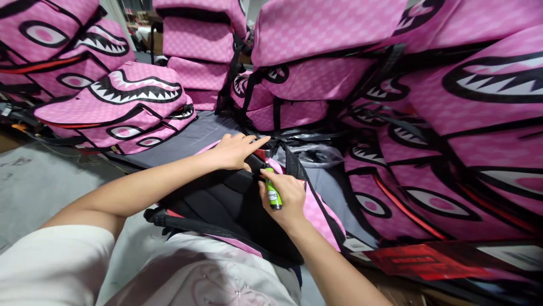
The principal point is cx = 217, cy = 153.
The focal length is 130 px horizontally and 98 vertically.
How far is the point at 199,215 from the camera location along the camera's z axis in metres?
0.37

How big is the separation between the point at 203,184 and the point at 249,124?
53.1 centimetres

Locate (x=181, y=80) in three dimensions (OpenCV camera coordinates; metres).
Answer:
(-0.171, -0.466, 0.644)

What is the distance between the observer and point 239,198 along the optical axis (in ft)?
1.10

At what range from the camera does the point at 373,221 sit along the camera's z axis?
0.40 metres

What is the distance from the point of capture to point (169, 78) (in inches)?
19.05

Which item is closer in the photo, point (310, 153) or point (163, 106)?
point (163, 106)

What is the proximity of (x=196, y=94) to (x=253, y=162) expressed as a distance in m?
0.64

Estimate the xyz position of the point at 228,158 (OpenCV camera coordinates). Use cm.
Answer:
(2.0, 1.0, 24.5)

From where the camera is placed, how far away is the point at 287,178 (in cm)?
26.2

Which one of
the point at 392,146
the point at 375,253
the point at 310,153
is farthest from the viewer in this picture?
the point at 310,153

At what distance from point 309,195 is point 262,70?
1.852 ft

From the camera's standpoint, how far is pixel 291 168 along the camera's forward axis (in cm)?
29.8

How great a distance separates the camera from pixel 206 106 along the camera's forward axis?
0.81 m

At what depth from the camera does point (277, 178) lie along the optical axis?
251mm

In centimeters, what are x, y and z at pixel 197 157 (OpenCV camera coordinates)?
(-3.5, 0.9, 23.5)

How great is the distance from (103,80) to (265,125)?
72.0 cm

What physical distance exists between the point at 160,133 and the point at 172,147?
9.2cm

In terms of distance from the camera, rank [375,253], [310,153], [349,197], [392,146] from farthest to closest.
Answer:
[310,153] > [349,197] > [392,146] > [375,253]

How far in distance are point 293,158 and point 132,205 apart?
13.12 inches

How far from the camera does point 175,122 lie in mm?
600

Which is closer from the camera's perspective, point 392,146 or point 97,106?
point 392,146

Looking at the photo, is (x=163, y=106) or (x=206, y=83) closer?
(x=163, y=106)
